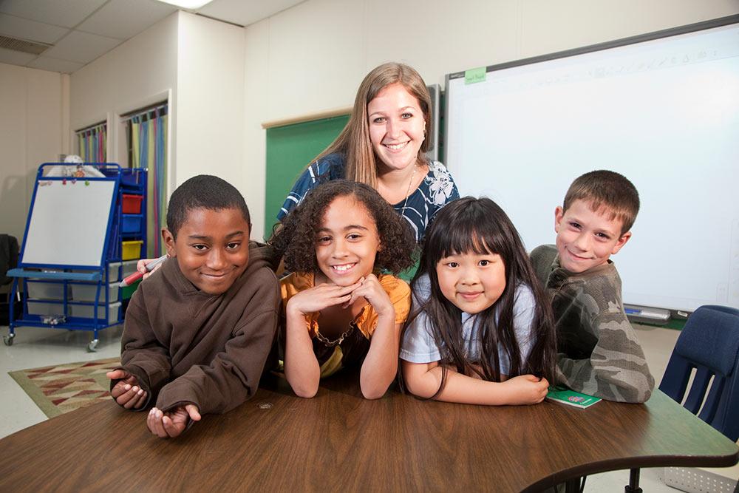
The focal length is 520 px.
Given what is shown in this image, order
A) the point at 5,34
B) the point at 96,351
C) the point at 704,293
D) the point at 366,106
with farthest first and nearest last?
1. the point at 5,34
2. the point at 96,351
3. the point at 704,293
4. the point at 366,106

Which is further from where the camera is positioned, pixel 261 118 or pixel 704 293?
pixel 261 118

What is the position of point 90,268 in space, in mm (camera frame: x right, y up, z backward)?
(-2209, -176, -4133)

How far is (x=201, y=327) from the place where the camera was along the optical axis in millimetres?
1074

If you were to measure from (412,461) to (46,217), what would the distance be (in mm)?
4460

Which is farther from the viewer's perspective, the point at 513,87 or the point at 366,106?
the point at 513,87

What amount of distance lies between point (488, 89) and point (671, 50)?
92 centimetres

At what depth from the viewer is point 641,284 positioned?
2.49 m

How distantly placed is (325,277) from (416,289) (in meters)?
0.21

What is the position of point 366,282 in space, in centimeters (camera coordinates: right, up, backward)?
(-1, -7, -107)

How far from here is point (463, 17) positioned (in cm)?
310

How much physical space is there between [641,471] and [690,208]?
3.87 feet

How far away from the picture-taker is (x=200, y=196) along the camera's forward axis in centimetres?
105

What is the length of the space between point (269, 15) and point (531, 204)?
2997mm

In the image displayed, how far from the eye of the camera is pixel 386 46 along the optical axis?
3.57 meters

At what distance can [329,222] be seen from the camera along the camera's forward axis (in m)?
1.11

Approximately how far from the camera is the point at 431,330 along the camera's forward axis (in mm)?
1122

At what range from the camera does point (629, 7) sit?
96.8 inches

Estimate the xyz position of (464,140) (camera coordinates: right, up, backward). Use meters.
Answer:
(0.56, 0.63, -3.08)

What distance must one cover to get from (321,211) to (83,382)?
300cm

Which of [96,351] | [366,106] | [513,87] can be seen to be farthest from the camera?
[96,351]

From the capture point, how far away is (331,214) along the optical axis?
112cm

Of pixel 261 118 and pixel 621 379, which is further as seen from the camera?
pixel 261 118
